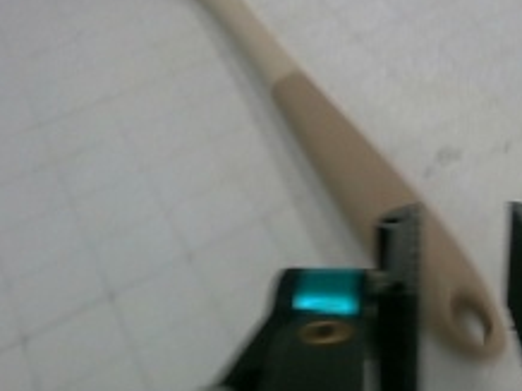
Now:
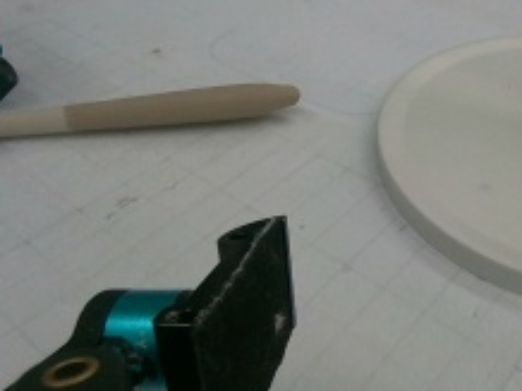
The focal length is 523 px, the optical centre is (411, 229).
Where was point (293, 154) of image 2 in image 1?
out of view
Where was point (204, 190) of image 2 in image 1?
out of view
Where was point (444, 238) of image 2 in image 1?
out of view
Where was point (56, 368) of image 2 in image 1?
on the gripper
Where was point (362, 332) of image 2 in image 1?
out of view
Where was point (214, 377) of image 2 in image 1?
on the gripper
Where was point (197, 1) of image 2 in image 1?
out of view
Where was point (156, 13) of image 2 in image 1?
out of view
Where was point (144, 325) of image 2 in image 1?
on the gripper
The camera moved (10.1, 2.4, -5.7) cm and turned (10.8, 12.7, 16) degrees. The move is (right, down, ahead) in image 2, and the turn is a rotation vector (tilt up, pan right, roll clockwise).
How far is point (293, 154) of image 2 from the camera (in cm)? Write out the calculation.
In image 1: out of view, so can't triangulate
Depth by eye ≈ 26.4 cm
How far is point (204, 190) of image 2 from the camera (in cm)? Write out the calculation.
In image 1: out of view, so can't triangulate
Depth by eye ≈ 24.5 cm
